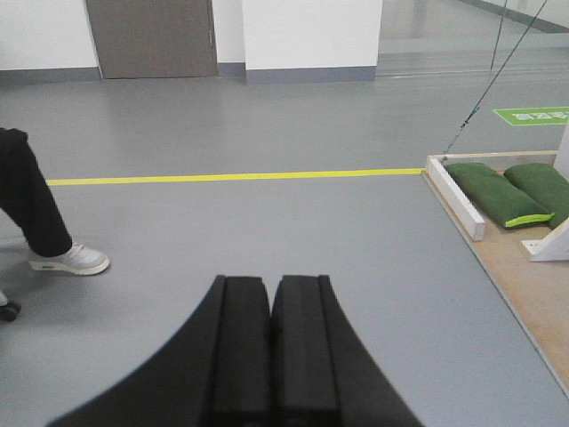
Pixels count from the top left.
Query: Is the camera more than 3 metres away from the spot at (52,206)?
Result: no
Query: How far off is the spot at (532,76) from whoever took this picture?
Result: Approximately 3.15 metres.
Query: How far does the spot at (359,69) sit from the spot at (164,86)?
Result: Close to 1.44 metres.
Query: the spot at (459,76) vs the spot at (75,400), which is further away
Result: Probably the spot at (459,76).
